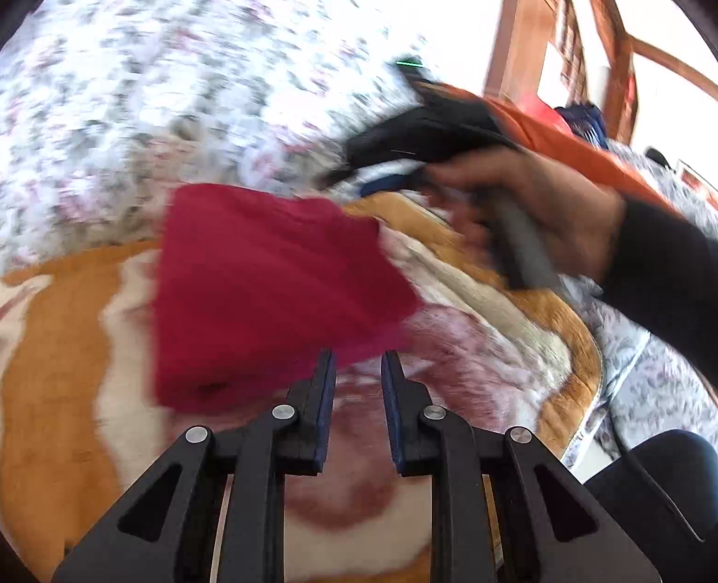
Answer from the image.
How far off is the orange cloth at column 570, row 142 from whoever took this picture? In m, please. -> 0.331
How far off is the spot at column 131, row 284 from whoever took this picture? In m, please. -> 0.225
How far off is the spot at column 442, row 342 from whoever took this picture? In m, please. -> 0.233
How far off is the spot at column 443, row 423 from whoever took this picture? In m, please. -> 0.072
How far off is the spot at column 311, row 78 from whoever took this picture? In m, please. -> 0.399
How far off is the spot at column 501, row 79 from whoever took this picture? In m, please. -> 0.785
